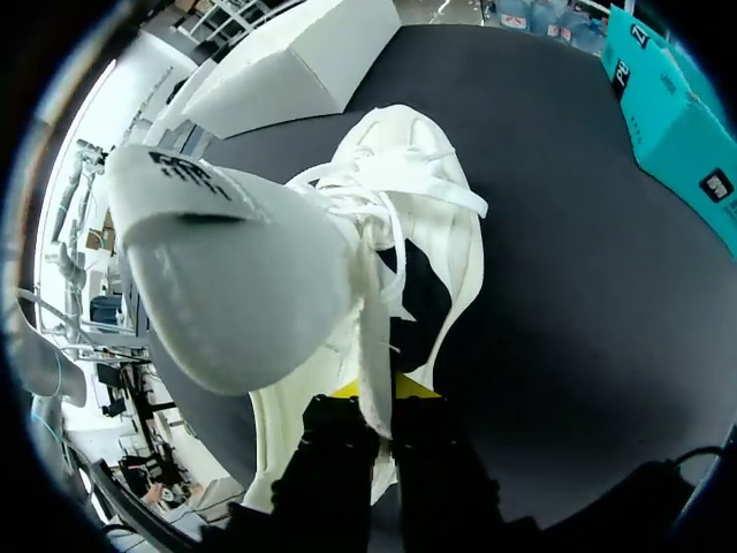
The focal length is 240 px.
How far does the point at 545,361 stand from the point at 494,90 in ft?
1.041

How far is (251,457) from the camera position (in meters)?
0.274

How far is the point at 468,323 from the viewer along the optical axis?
7.94 inches

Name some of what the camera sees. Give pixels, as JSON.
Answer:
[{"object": "shoe", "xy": [403, 196]}, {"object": "teal box", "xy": [679, 104]}, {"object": "shoebox", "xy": [312, 59]}]

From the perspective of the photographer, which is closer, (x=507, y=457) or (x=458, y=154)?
(x=507, y=457)

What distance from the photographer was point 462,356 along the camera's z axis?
0.200 m

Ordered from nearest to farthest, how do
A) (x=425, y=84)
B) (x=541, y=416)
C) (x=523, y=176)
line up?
(x=541, y=416) → (x=523, y=176) → (x=425, y=84)

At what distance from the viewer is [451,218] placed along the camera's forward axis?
131 millimetres

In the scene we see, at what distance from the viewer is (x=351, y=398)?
0.088 m

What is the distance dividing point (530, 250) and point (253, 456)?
0.469 m

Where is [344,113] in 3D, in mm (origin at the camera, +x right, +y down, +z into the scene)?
(-58, -242, 279)

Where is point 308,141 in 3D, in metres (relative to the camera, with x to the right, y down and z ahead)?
(-0.113, -0.206, 0.294)

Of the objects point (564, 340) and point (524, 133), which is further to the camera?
point (524, 133)

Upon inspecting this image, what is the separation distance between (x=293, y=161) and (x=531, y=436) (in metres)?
0.440

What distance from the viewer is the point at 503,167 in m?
0.203

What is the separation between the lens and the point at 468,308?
0.666 feet

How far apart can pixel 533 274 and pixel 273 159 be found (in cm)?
38.2

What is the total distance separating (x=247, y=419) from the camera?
11.02 inches
